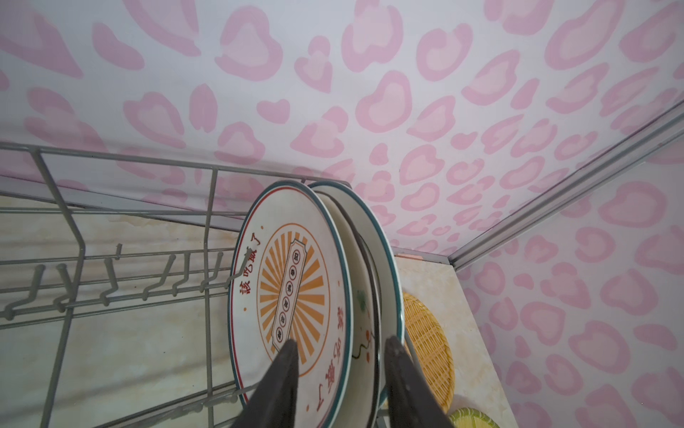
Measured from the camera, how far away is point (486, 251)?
56.8 cm

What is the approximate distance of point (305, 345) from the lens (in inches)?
7.72

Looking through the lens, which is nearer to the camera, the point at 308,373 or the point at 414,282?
the point at 308,373

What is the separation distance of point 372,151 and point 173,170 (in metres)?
0.273

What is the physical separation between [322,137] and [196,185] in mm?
194

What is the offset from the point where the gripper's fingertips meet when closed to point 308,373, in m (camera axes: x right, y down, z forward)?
(-0.023, 0.065, 0.091)

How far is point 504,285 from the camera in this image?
534mm

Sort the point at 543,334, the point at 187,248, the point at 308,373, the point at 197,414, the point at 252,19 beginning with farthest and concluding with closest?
1. the point at 543,334
2. the point at 187,248
3. the point at 197,414
4. the point at 252,19
5. the point at 308,373

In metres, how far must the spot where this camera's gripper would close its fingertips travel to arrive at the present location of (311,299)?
0.104

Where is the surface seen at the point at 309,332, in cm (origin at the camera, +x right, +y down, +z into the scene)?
(-2.4, 8.8, 19.3)

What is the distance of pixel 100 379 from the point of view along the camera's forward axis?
0.223 metres

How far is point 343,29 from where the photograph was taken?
0.763 feet

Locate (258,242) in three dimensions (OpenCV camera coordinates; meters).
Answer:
(-0.090, 0.028, 0.263)

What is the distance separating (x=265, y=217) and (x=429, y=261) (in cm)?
43.0

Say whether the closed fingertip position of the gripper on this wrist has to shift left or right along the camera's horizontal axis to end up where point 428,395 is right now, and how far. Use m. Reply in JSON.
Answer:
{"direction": "right", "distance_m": 0.025}

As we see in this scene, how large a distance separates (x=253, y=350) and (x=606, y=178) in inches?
23.54

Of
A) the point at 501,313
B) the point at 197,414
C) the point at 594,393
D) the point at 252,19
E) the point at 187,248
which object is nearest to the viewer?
the point at 252,19

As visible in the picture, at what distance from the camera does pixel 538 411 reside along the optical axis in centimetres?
44.6

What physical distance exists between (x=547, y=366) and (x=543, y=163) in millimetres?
352

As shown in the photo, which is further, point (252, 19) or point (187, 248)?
point (187, 248)

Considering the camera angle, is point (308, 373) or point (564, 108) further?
point (564, 108)

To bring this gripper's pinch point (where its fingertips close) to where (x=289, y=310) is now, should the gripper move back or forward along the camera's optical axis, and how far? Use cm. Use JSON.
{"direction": "forward", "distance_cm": 12.4}

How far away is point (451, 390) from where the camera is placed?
367mm

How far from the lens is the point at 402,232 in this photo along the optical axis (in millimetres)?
514

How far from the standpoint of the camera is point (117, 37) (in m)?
0.213

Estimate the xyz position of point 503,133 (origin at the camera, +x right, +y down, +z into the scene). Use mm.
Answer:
(239, -112, 350)

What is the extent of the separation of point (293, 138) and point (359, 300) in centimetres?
22.6
